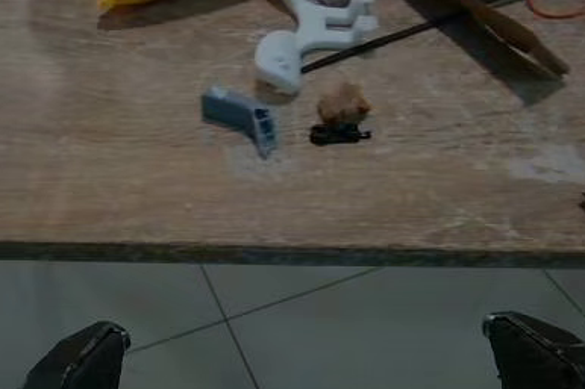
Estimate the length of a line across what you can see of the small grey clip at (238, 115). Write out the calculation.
Actual size ≈ 3.4 cm
Edge pixels: (203, 93), (277, 140)
Apparent size = √((277 − 203)² + (140 − 93)²) = 88 px
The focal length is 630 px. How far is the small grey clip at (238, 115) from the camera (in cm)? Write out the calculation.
Distance = focal length × actual size / apparent size = 630 × 3.4 / 88 = 24.3 cm
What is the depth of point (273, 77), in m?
0.247
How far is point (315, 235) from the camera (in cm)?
20.2
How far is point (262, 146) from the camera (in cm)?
22.8
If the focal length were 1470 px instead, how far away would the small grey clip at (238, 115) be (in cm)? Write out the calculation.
Distance = focal length × actual size / apparent size = 1470 × 3.4 / 88 = 56.8 cm
